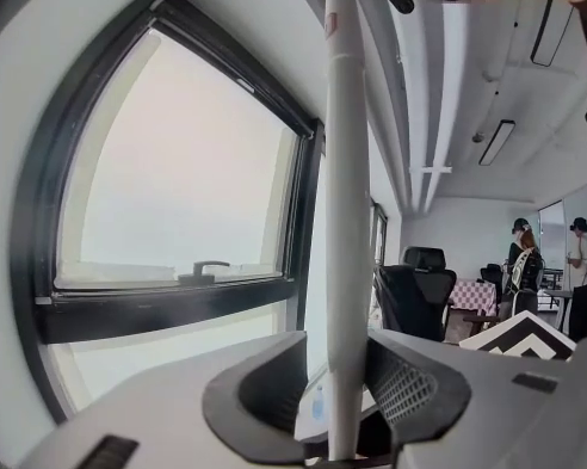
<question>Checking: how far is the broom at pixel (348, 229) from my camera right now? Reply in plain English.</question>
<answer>The broom at pixel (348, 229) sits 7.2 cm from the camera.</answer>
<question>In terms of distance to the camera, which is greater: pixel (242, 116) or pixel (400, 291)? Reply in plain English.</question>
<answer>Checking pixel (242, 116) against pixel (400, 291), the farther from the camera turns out to be pixel (400, 291).</answer>
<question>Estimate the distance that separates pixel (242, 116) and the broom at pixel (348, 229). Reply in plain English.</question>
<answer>Taking depth into account, pixel (242, 116) and the broom at pixel (348, 229) are 75.4 cm apart.</answer>
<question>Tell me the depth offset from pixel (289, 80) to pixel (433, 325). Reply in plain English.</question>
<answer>Pixel (433, 325) sits deeper in the scene than pixel (289, 80), by 29.1 cm.</answer>
